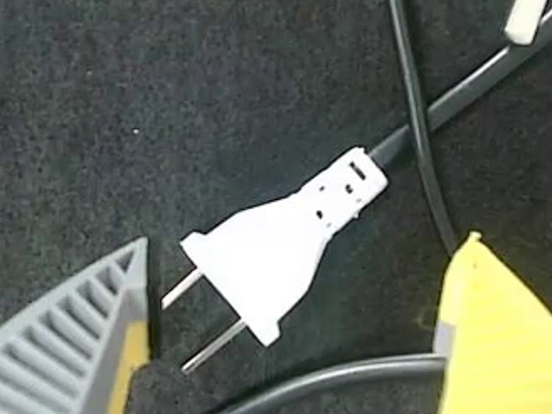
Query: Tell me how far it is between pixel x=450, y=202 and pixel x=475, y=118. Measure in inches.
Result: around 0.7 in
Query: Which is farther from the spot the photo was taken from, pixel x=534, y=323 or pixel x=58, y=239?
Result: pixel x=58, y=239
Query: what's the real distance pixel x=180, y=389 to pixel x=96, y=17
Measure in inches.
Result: around 3.0 in
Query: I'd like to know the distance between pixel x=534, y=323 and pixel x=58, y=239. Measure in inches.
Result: around 3.4 in
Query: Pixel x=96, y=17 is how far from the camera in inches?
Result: around 5.6 in
